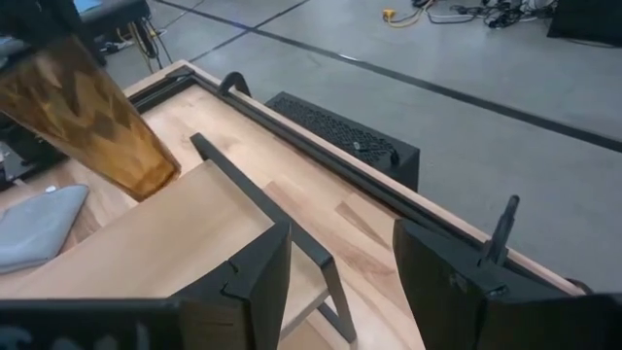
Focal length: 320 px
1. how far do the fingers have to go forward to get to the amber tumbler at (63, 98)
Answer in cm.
19.0
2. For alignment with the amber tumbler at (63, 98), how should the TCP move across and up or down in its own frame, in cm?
left 23.3, up 2.3
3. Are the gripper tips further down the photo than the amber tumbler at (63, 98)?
yes
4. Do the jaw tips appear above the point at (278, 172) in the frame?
no
